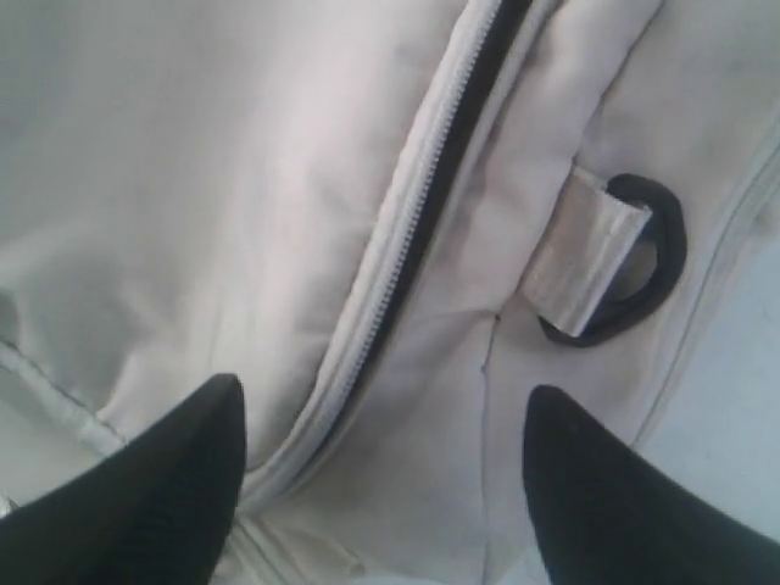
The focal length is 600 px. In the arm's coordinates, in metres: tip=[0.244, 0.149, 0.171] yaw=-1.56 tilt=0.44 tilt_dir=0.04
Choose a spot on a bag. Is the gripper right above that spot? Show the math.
Bag: pixel (405, 213)
Going straight down, the gripper lands at: (384, 402)
Error right in the picture ≈ 0.003 m
Error up in the picture ≈ 0.045 m
Picture right, in the arm's axes = (cos(yaw), sin(yaw)) = (cos(-1.56), sin(-1.56)) = (0.011, -1.000)
Picture up, in the arm's axes = (-sin(yaw), cos(yaw)) = (1.000, 0.011)
Move = error right × picture right + error up × picture up = 0.003 × (0.011, -1.000) + 0.045 × (1.000, 0.011) = (0.045, -0.003) m
Target = tip + move = (0.244, 0.149) + (0.045, -0.003) = (0.289, 0.146) m
Distance to move = √(0.045² + (-0.003)²) = 0.045 m
Lined up (within 0.02 m)? 0.045 ≥ 0.02, so no
